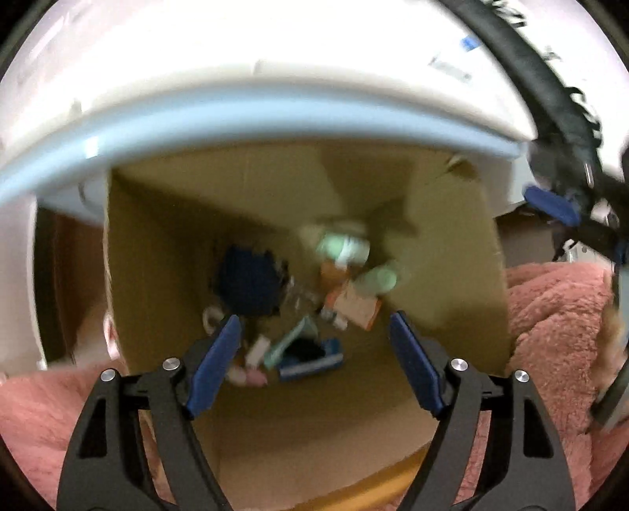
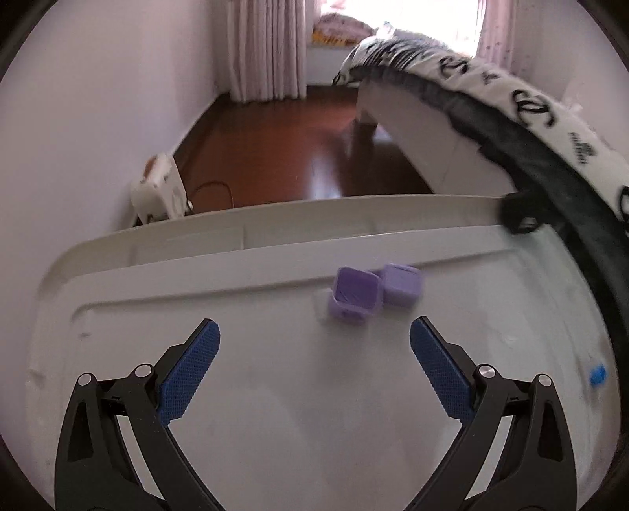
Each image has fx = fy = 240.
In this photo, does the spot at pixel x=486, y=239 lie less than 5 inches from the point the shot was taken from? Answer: no
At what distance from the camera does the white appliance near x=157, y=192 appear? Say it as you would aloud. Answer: twenty inches
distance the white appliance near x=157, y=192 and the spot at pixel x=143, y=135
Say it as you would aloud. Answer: fourteen inches
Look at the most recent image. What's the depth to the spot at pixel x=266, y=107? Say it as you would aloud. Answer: fifty-nine inches
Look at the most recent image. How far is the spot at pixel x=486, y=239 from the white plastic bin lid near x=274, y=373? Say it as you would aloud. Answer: ten inches
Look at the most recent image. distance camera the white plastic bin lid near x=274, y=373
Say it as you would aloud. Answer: six inches
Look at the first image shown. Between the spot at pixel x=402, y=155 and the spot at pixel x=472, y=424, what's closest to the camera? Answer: the spot at pixel x=472, y=424
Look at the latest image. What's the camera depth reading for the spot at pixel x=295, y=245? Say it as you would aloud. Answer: eight inches
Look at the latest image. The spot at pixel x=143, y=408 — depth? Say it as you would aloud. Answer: two inches
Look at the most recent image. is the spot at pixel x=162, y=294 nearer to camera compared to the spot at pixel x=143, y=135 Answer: yes
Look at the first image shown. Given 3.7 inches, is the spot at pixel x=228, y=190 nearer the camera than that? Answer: no
